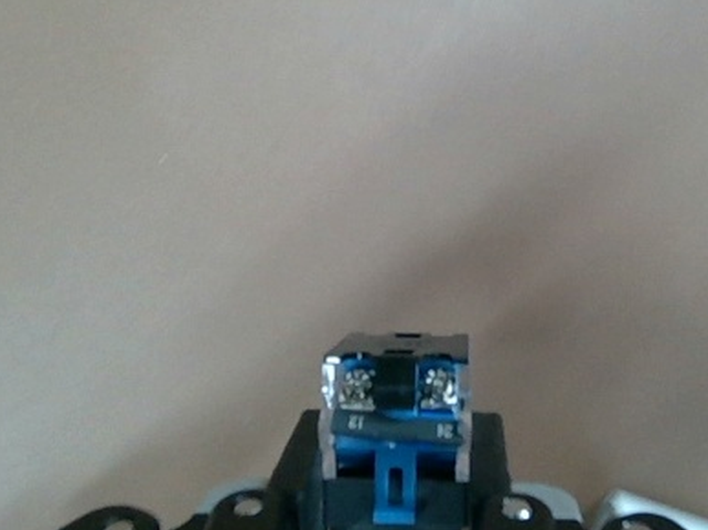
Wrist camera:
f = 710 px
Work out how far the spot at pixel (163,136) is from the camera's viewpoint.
It's roughly 40.9cm from the lens.

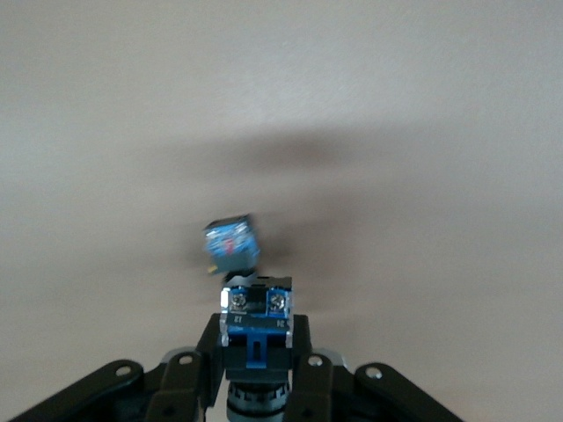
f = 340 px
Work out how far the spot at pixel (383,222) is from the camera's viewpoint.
It's roughly 28.8cm from the lens.

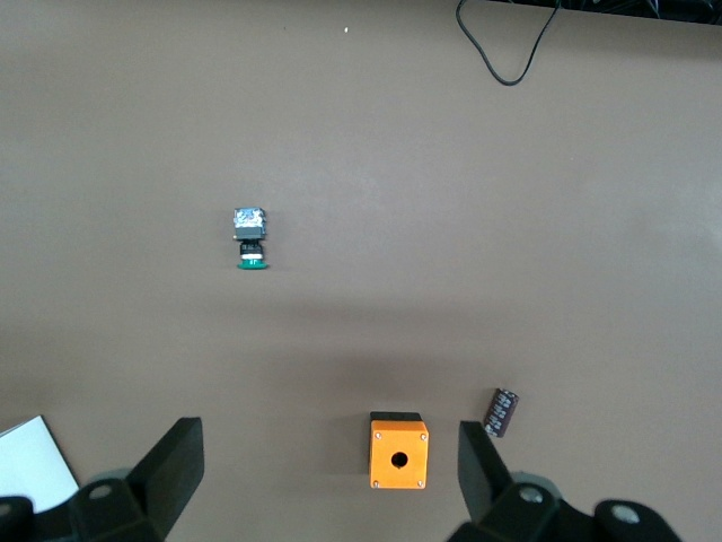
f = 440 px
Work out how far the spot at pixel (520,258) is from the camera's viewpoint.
It's roughly 61.1cm from the lens.

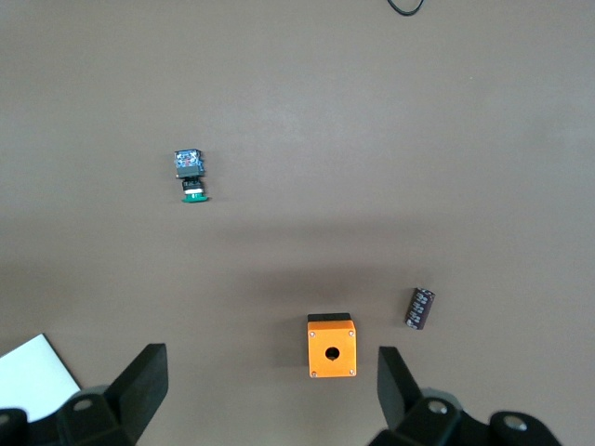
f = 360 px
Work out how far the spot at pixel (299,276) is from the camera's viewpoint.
It's roughly 59.4cm from the lens.

